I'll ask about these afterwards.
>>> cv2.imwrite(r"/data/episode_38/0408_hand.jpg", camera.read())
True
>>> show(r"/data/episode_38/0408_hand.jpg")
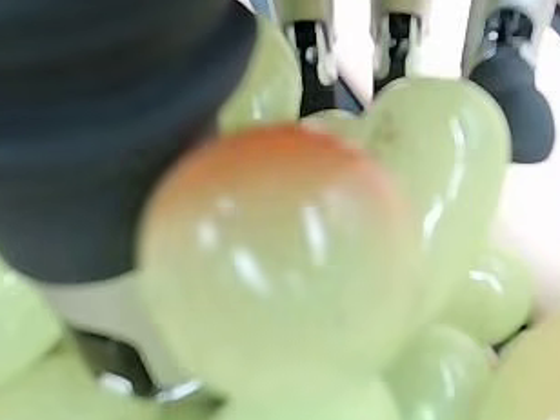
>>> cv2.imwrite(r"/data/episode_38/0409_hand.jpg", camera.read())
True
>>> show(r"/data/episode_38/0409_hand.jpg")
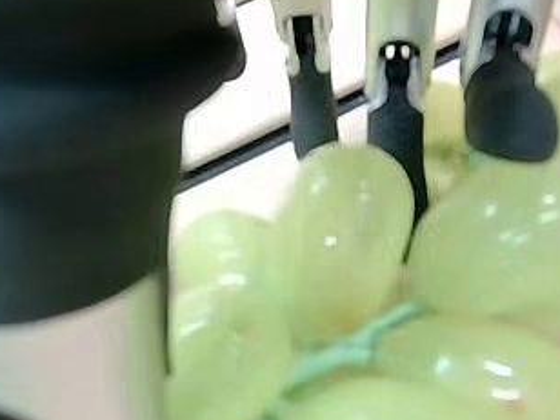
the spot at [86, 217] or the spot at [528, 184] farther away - the spot at [528, 184]
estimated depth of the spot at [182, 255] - 130 mm
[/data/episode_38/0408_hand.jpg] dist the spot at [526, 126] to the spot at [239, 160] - 82 mm
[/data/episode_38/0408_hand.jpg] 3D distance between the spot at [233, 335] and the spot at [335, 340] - 12 mm
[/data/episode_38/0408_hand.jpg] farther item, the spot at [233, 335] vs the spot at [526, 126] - the spot at [526, 126]
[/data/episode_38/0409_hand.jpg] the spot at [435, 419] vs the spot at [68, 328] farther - the spot at [435, 419]
